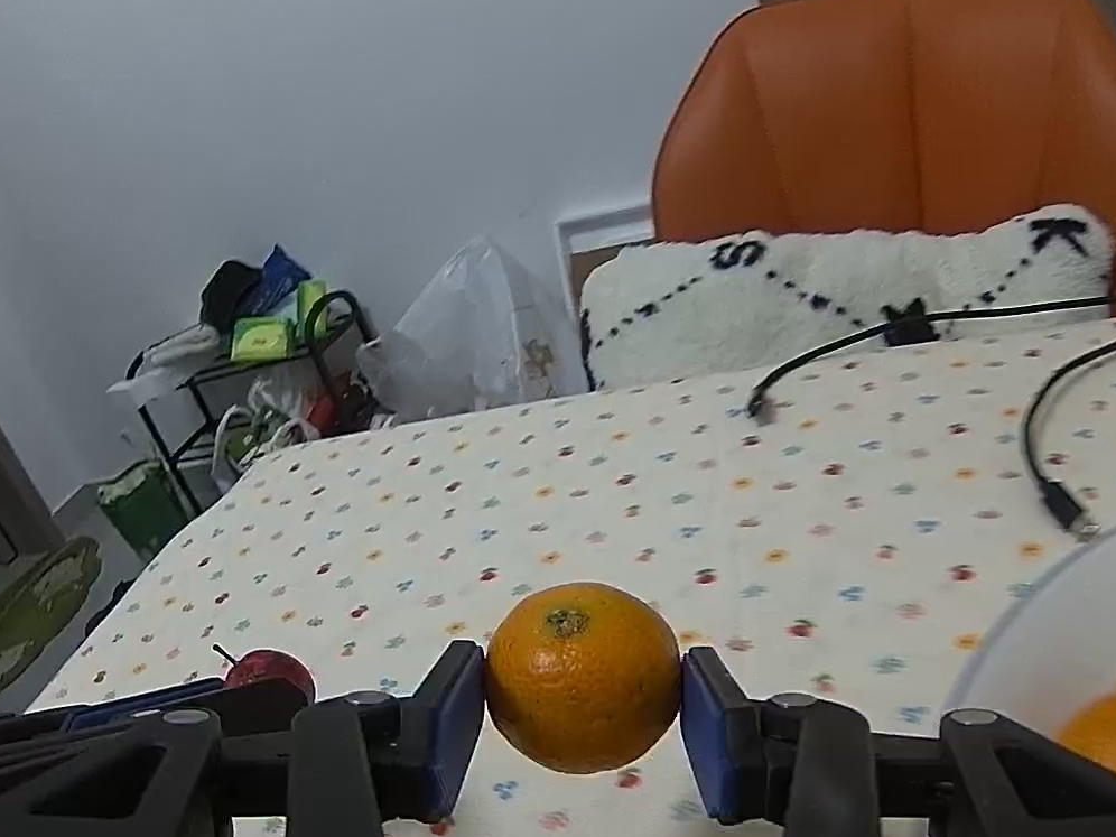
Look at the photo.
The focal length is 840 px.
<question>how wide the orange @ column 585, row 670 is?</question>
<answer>Roughly 3.0 cm.</answer>
